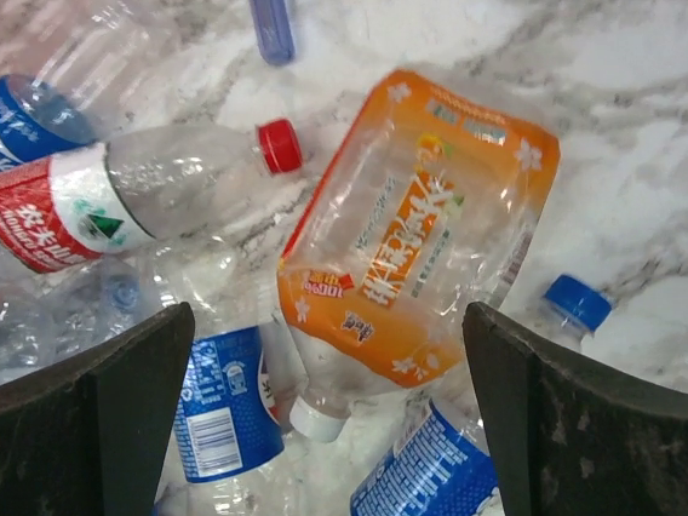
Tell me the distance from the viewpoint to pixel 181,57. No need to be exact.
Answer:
33 cm
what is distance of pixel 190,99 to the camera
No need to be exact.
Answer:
32 cm
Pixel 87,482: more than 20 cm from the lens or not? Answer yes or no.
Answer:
no
